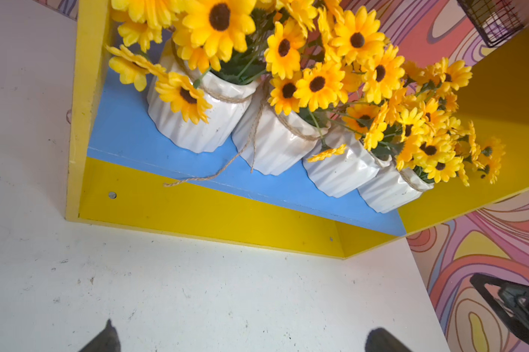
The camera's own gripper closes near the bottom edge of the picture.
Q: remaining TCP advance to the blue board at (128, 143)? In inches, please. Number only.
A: 6.1
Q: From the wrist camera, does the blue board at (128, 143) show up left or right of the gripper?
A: left
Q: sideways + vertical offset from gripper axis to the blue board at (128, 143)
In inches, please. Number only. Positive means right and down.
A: (-3.9, -1.2)
